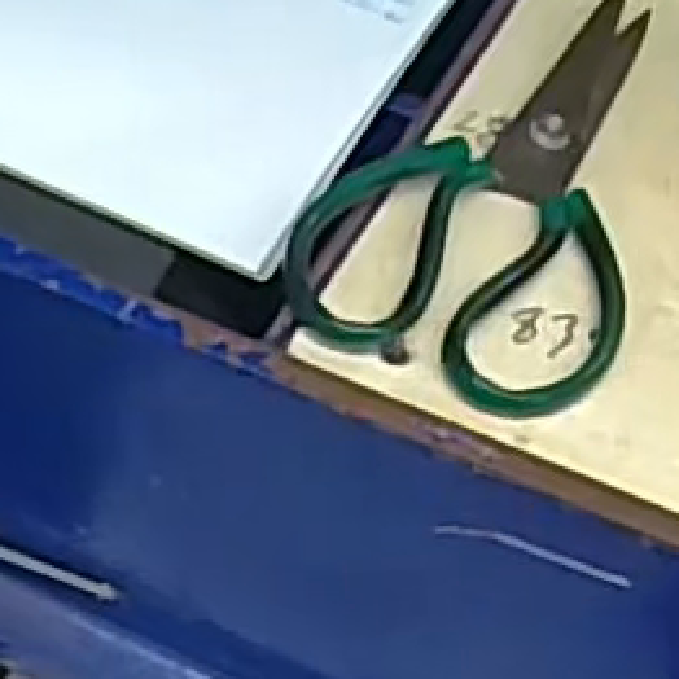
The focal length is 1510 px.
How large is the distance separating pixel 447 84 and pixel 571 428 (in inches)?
6.34

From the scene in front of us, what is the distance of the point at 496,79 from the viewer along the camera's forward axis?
55.5 centimetres

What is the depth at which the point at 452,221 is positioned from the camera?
0.502 m

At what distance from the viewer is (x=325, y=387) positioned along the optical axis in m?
0.445

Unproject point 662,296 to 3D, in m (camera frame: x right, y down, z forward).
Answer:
(0.103, -0.013, 0.492)

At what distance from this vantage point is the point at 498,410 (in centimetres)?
45.1

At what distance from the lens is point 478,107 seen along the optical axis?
0.543 meters

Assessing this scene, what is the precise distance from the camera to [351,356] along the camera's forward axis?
0.463 metres

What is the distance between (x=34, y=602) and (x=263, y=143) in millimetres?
203

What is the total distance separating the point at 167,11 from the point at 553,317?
0.204 metres

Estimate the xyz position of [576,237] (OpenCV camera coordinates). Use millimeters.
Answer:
(77, -33, 497)

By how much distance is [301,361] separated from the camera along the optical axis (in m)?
0.455

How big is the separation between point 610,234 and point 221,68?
16.2cm

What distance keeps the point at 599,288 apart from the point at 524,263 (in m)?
0.025

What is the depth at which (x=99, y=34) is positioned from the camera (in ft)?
1.885

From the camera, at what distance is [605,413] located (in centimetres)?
45.5

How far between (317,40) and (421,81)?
4.4 cm

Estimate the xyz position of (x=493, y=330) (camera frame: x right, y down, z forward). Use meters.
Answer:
(0.048, -0.003, 0.473)
